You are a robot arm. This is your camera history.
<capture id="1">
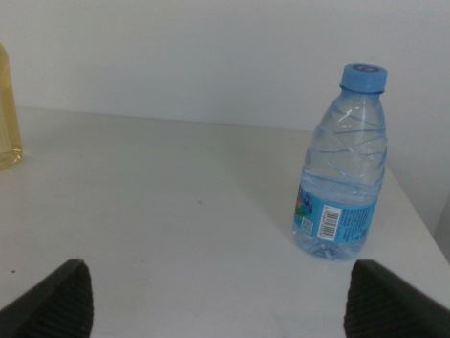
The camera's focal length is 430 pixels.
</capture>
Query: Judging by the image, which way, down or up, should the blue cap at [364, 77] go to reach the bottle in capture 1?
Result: Down.
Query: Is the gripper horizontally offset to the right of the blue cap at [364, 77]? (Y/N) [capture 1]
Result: N.
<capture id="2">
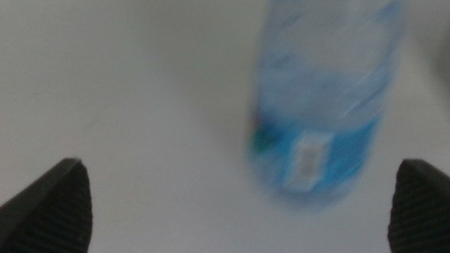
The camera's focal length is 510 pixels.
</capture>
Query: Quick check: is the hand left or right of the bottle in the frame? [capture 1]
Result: Left.
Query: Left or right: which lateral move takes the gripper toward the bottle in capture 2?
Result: Right.
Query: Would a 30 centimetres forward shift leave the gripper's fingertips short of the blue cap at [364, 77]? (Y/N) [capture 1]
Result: N.
